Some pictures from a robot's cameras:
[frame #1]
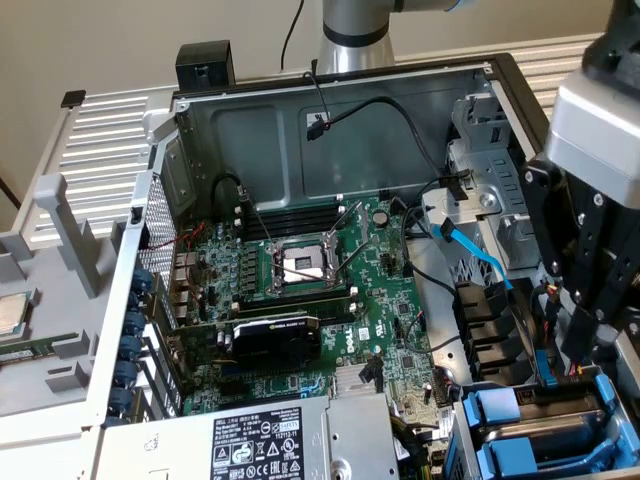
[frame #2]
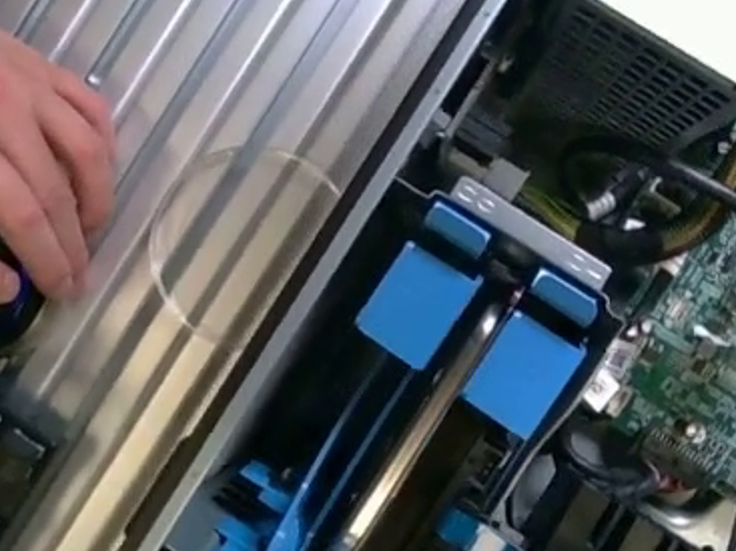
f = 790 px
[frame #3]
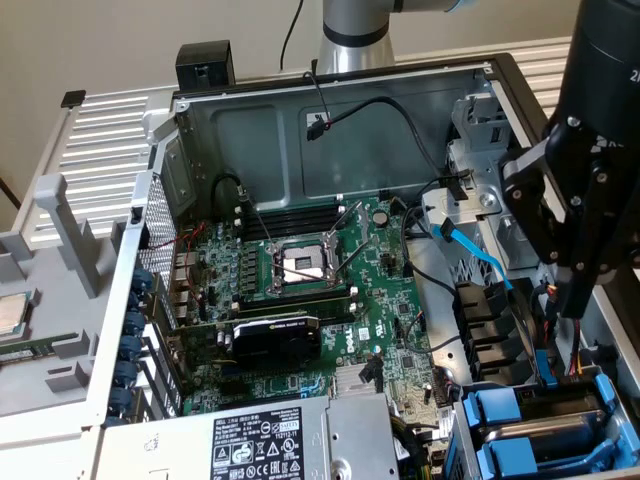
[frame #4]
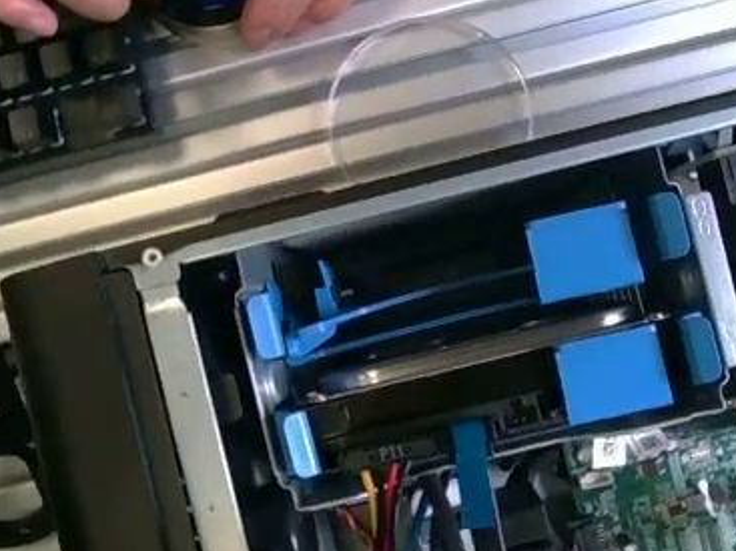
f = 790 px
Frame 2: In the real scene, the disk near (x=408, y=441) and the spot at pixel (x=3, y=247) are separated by 20.6 centimetres, point to point.
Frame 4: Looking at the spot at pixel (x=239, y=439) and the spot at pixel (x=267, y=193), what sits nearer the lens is the spot at pixel (x=239, y=439).
